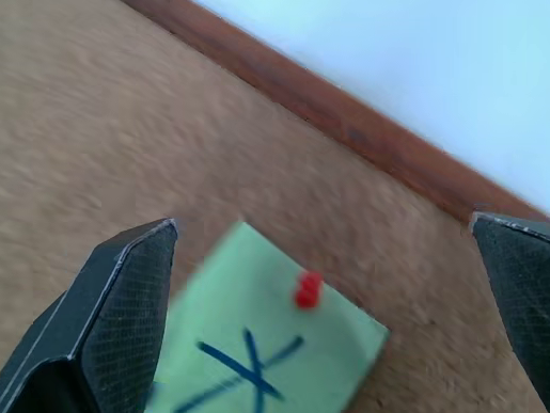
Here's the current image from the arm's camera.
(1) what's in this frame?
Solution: Two dark gripper fingers are open over a brown board with a green paper note that has blue crossed lines and a red pin on it, next to a wooden edge and a pale surface.
(2) Report the depth value at the surface at (114, 374). (in inches)
Solution: 2.6 inches
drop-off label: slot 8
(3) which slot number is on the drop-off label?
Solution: The drop-off label says slot 8.
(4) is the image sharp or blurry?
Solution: Somewhat blurry overall
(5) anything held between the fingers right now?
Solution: No, nothing held
